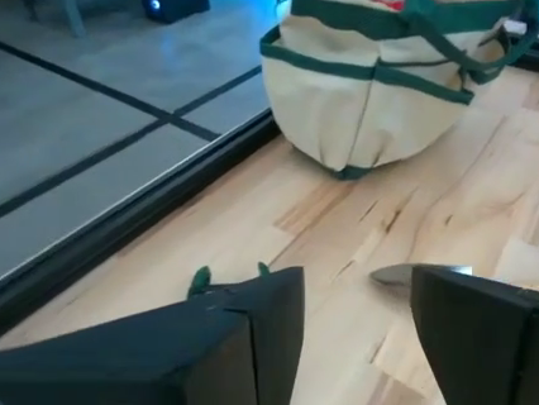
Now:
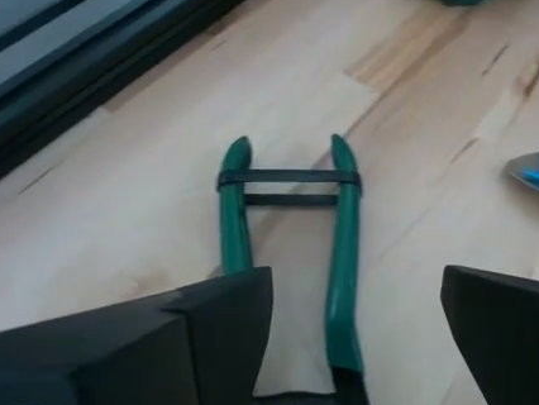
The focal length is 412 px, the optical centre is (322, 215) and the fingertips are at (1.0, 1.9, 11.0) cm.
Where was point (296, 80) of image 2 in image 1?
[241, 231]
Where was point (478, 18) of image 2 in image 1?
[359, 187]
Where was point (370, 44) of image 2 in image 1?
[289, 206]
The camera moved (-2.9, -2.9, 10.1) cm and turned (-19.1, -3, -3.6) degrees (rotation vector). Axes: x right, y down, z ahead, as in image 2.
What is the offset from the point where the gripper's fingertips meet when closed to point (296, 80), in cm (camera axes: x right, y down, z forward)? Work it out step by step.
In image 1: (241, 231)
Lens distortion: small
Corrected for the turn = (241, 231) rotated by (19.1, 3, 3.6) degrees = (264, 86)
Parallax in x = 264 - 296 = -32 px
Pixels from centre = 264 - 322 = -58 px
Depth = (focal length * move right - pixels from centre * move ahead) / parallax = (412 * (-2.9) - (-58) * 10.1) / (-32) = (-1194.8 - (-585.8)) / (-32) = -609 / (-32) = 19.0 cm
Right of the camera = (x - centre x) * depth / focal length = (296 - 322) * 19.0 / 412 = -1.2 cm
Down from the camera = (y - centre y) * depth / focal length = (80 - 215) * 19.0 / 412 = -6.2 cm
From the fingertips = (right, down, depth) - fingertips = (-1.2, -6.2, 19.0) - (1.0, 1.9, 11.0) = (-2.2, -8.1, 8.0) cm
Is that point where the fingertips would close? no
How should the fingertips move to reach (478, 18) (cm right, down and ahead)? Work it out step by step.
In image 1: (359, 187)
Lens distortion: small
Corrected for the turn = (359, 187) rotated by (19.1, 3, 3.6) degrees = (392, 43)
Parallax in x = 392 - 478 = -86 px
Pixels from centre = 392 - 322 = 70 px
Depth = (focal length * move right - pixels from centre * move ahead) / parallax = (412 * (-2.9) - 70 * 10.1) / (-86) = (-1194.8 - 707) / (-86) = -1901.8 / (-86) = 22.1 cm
Right of the camera ≈ 8.5 cm
Down from the camera ≈ -10.7 cm
From the fingertips = (right, down, depth) - fingertips = (8.5, -10.7, 22.1) - (1.0, 1.9, 11.0) = (7.5, -12.6, 11.1) cm
Is that point where the fingertips would close? no
